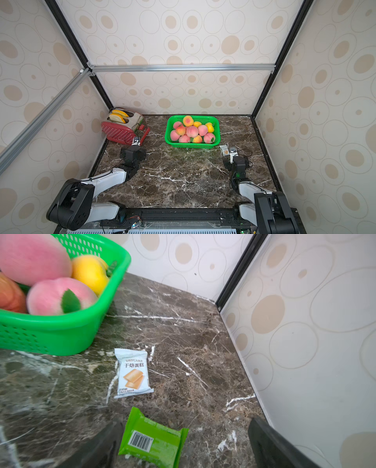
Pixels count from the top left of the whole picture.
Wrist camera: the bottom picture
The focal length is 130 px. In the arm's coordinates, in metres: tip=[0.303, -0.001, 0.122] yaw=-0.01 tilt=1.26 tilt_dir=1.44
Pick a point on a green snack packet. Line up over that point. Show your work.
Green snack packet: pixel (152, 442)
Spot straight below the gripper: (159, 449)
Offset right in the picture ≈ -0.010 m
Offset up in the picture ≈ 0.006 m
Picture right, in the arm's axes = (cos(yaw), sin(yaw)) = (cos(-0.01), sin(-0.01)) = (1.000, -0.010)
Picture up, in the arm's axes = (-sin(yaw), cos(yaw)) = (0.010, 1.000)
Move = offset right × picture right + offset up × picture up = -0.010 × (1.000, -0.010) + 0.006 × (0.010, 1.000) = (-0.010, 0.006) m
Goal = tip + move = (0.303, -0.001) + (-0.010, 0.006) = (0.293, 0.005) m
Distance to move = √((-0.010)² + 0.006²) = 0.012 m
Lined up before moving (within 0.02 m)? 0.012 < 0.02, so yes
